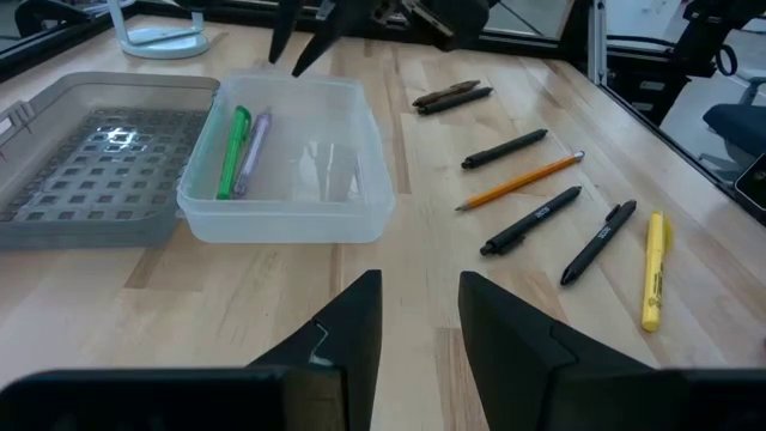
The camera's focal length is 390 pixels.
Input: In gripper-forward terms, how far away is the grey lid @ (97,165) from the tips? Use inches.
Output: 8.0 inches
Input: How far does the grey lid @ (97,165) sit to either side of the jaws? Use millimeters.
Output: left by 240 millimeters
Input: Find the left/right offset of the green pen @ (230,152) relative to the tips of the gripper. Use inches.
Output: left by 5.5 inches
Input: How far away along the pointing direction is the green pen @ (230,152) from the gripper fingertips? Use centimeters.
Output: 22.4 centimeters
